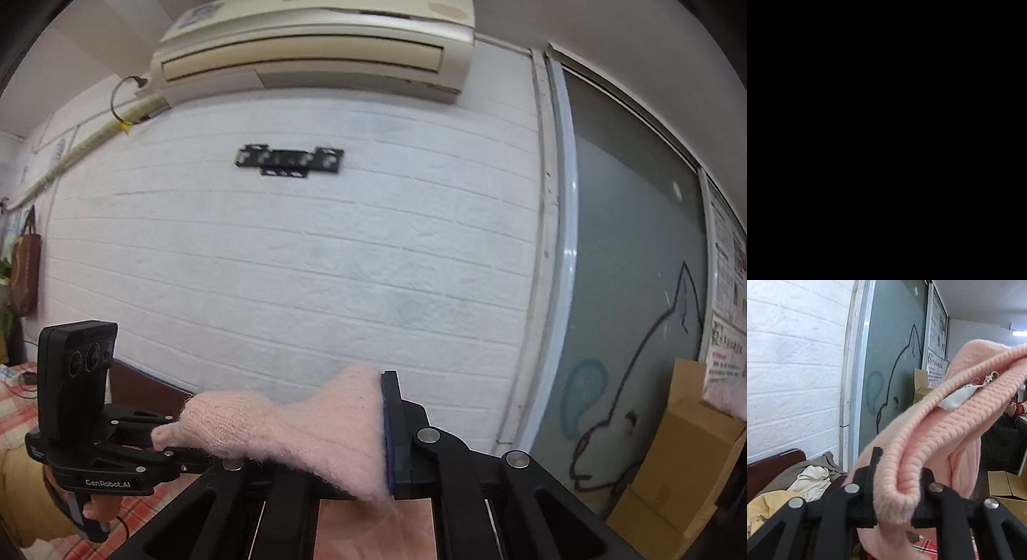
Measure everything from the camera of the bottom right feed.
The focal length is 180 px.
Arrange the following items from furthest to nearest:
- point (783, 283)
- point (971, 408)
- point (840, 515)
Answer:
1. point (783, 283)
2. point (971, 408)
3. point (840, 515)

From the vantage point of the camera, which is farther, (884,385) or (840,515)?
(884,385)

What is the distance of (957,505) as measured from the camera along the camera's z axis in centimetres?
6.8

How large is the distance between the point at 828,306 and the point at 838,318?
0.07 meters

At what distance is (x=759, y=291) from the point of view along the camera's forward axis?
0.28m

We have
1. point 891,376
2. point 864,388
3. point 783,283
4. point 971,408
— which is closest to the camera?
point 971,408

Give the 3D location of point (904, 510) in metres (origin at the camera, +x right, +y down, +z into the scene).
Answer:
(0.007, 0.039, 0.073)

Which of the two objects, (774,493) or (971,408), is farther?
(774,493)

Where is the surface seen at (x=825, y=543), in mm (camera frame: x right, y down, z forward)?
(-22, 43, 51)

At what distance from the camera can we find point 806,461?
0.51 meters

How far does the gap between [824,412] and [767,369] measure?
266 mm

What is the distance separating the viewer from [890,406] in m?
1.05

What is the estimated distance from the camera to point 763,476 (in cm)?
38.0

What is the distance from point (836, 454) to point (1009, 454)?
1517 mm

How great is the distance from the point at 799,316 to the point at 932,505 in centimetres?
54.4

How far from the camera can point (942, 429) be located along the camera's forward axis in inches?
3.78

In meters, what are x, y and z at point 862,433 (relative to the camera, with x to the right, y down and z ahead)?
(-0.110, 0.059, 0.819)

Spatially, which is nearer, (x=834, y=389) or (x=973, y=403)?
(x=973, y=403)

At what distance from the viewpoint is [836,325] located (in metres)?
0.56

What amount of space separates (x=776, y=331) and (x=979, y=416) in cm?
49.0

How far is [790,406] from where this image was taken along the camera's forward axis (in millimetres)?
470

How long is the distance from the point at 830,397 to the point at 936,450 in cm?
57.9

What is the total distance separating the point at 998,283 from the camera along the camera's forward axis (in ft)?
3.27
